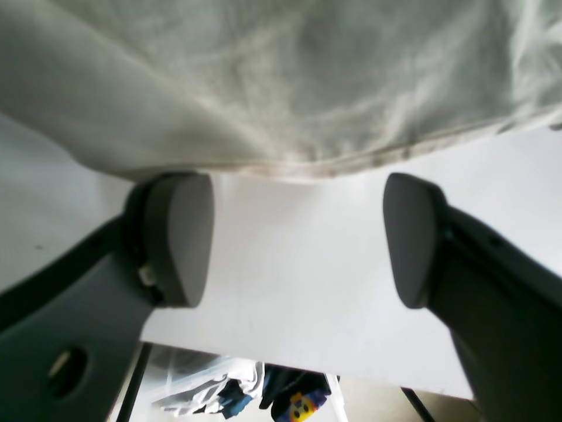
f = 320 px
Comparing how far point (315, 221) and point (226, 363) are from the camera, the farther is point (226, 363).
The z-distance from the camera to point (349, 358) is 18.1 cm.
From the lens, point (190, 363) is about 80.7 cm away.
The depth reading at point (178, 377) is 78.2 cm.
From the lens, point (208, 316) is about 16.2 cm away.
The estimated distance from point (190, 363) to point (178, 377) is 4.0 cm.
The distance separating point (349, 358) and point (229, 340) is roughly 6.9 cm.
